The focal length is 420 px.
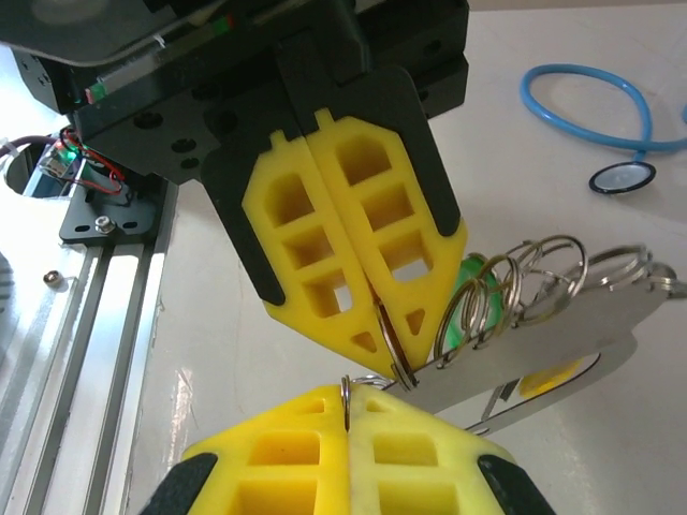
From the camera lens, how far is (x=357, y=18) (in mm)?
109

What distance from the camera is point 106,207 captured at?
1.063 feet

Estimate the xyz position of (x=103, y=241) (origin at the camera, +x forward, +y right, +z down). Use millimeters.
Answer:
(309, -176, -11)

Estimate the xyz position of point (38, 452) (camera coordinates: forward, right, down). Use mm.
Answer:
(228, -165, 106)

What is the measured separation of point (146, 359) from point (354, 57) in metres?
0.235

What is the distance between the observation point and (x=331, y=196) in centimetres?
9.5

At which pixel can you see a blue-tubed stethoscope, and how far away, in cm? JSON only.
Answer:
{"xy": [601, 107], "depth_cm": 42.1}

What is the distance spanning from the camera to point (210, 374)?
25.5 cm

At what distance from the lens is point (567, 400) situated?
24.7 centimetres

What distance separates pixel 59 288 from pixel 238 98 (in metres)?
0.261

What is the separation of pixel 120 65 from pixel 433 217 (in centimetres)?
8.3

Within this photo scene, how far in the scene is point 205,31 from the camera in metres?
0.098

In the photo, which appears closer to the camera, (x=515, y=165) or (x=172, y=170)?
(x=172, y=170)

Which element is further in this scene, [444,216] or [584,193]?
[584,193]

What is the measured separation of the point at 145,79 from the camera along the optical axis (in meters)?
0.098

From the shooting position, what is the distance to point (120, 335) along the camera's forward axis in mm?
270

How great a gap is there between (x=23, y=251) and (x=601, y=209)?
446 millimetres

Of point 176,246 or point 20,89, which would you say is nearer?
point 176,246
